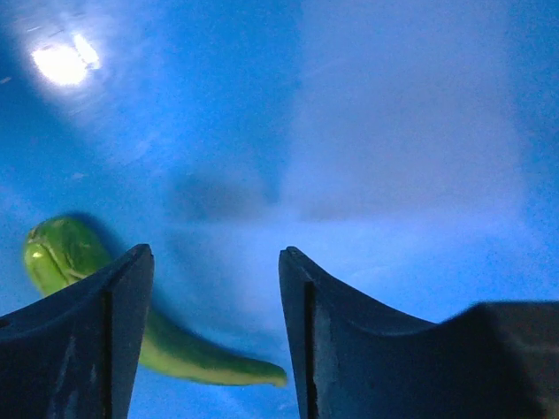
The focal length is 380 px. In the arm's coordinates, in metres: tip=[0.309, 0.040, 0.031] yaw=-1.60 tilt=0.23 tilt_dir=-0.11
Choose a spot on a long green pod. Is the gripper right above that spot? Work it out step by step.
Long green pod: pixel (65, 251)
Going straight down, the gripper lands at: (216, 221)
Error right in the picture ≈ -0.060 m
Error up in the picture ≈ -0.001 m
Picture right, in the arm's axes = (cos(yaw), sin(yaw)) = (cos(-1.60), sin(-1.60)) = (-0.029, -1.000)
Picture up, in the arm's axes = (-sin(yaw), cos(yaw)) = (1.000, -0.029)
Move = error right * picture right + error up * picture up = -0.060 * (-0.029, -1.000) + (-0.001) * (1.000, -0.029) = (0.001, 0.060) m
Target = tip + move = (0.309, 0.040) + (0.001, 0.060) = (0.310, 0.100) m
Length of the move = sqrt(0.001^2 + 0.060^2) = 0.060 m
Lined up (within 0.02 m)? 0.060 >= 0.02, so no
